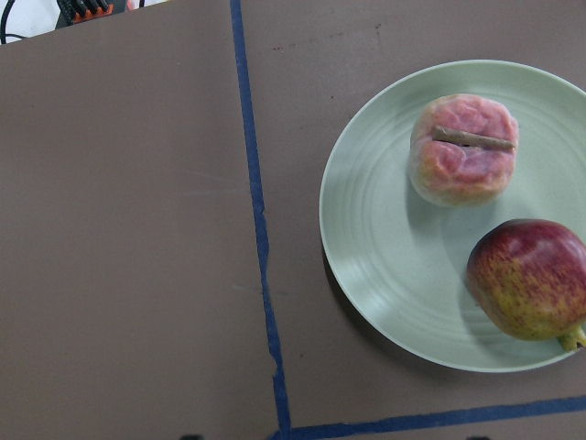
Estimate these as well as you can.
[INFO] depth reading for the spot at 68,209: 41 cm
[INFO] distance camera to the spot at 287,156: 38 cm
[INFO] depth reading for the spot at 288,277: 36 cm
[INFO] 3D distance between the spot at 87,414 and the spot at 531,301: 37 cm
[INFO] lens-to-spot at 487,162 distance: 28 cm
[INFO] the spot at 531,301 camera range: 25 cm
[INFO] measured distance the spot at 287,156 to the spot at 68,209: 22 cm
